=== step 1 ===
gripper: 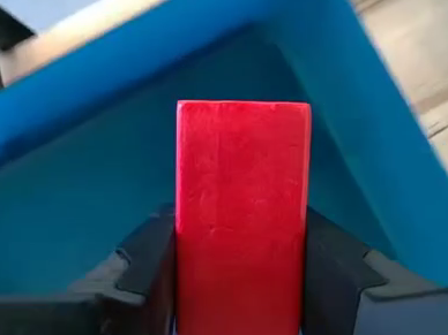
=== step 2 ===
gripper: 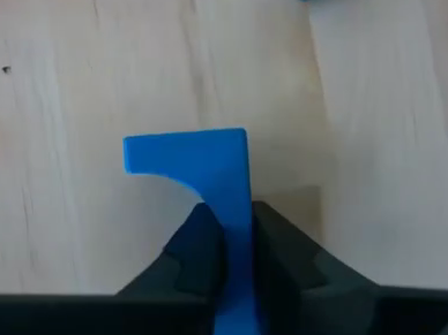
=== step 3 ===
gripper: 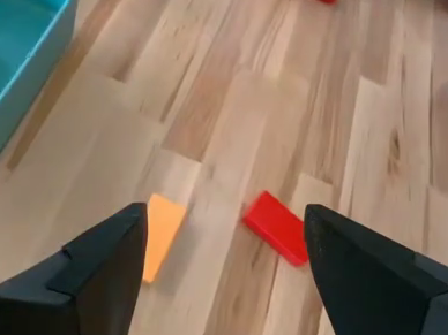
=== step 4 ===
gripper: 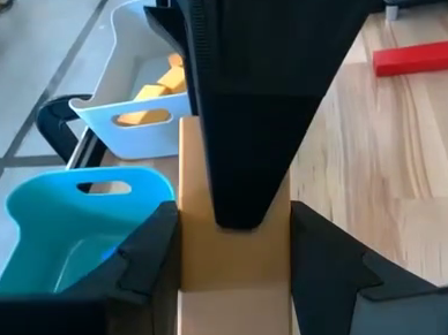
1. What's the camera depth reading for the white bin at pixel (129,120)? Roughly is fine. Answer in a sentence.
The white bin at pixel (129,120) is at a depth of 340 mm.
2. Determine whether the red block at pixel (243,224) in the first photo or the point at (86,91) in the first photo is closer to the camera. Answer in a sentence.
Of the point at (86,91) in the first photo and the red block at pixel (243,224) in the first photo, the one nearer the lens is the red block at pixel (243,224) in the first photo.
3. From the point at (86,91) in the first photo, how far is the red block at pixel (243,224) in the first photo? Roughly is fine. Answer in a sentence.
The segment joining the point at (86,91) in the first photo and the red block at pixel (243,224) in the first photo has a length of 125 mm.
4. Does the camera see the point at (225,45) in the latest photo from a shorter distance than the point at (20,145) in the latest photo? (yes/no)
yes
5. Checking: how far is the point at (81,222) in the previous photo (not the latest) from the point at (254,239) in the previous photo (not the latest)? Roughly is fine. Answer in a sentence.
The direct distance between the point at (81,222) in the previous photo (not the latest) and the point at (254,239) in the previous photo (not the latest) works out to 137 mm.
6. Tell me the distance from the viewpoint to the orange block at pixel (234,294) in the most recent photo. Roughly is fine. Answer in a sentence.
Measured from the camera, the orange block at pixel (234,294) in the most recent photo is 92 mm away.
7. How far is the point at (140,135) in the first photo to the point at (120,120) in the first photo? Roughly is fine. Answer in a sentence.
The 3D distance between the point at (140,135) in the first photo and the point at (120,120) in the first photo comes to 14 mm.
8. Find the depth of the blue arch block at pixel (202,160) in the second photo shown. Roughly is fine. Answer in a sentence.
The blue arch block at pixel (202,160) in the second photo shown appears at a camera distance of 87 mm.
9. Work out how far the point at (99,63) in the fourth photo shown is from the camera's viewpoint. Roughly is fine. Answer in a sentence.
The point at (99,63) in the fourth photo shown lies at roughly 2198 mm from the camera.
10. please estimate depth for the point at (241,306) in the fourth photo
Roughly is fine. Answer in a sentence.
Seen from the camera, the point at (241,306) in the fourth photo lies at a depth of 92 mm.
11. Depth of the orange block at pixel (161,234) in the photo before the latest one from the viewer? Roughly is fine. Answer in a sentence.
The orange block at pixel (161,234) in the photo before the latest one is at a depth of 275 mm.
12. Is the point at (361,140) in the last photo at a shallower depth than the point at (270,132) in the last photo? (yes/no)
no
